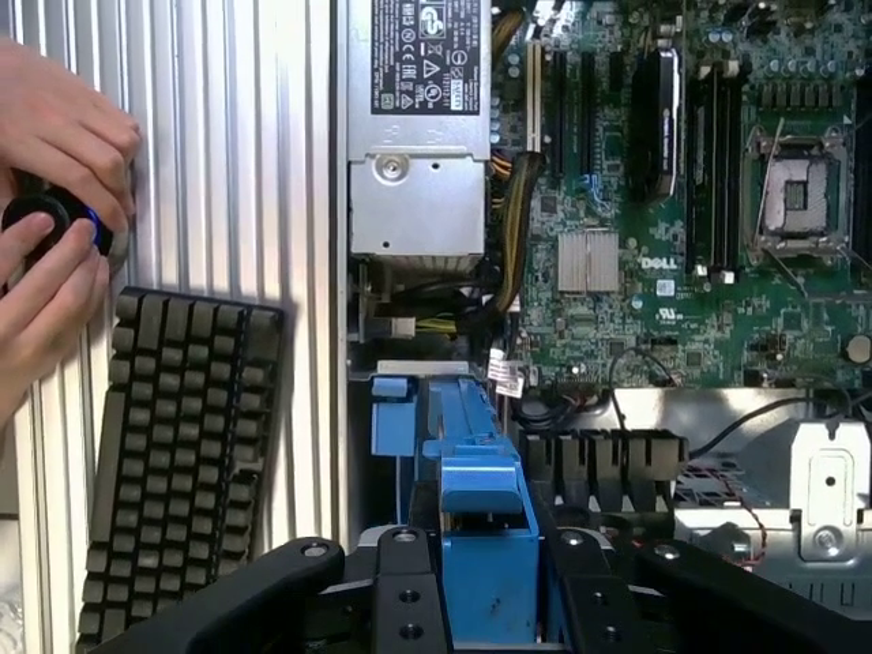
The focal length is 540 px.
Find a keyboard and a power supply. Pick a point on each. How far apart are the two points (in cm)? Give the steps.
Keyboard: at (179, 451), depth ≈ 39.2 cm
Power supply: at (416, 136), depth ≈ 24.8 cm
Difference in the image plane ≈ 25.3 cm
Depth difference = 39.2 − 24.8 = 14.4 cm
Total distance = √(difference in the image plane² + depth difference²) = √(25.3² + 14.4²) = 29.1 cm
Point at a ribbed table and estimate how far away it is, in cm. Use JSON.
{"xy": [274, 164], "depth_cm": 42.0}
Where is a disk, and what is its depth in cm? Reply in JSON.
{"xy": [470, 470], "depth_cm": 13.2}
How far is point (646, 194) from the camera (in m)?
0.346
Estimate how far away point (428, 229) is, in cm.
25.1
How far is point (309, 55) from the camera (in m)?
0.414
